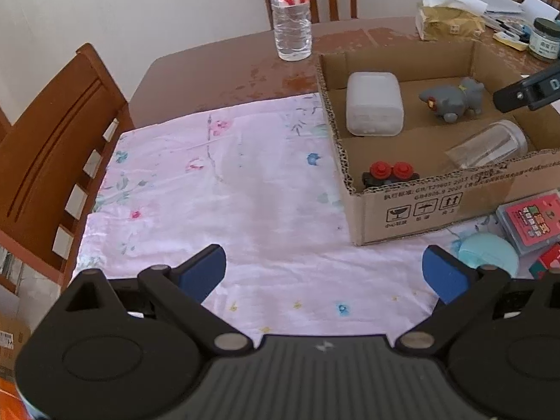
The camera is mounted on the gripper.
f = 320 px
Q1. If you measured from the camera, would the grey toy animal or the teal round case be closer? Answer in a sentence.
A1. The teal round case is nearer the lens.

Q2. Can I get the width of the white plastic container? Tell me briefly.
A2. Somewhere near 6.2 cm.

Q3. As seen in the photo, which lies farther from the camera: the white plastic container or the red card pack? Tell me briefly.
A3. The white plastic container, I'd say.

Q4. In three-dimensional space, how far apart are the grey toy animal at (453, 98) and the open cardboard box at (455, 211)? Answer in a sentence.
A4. It's about 14.3 cm.

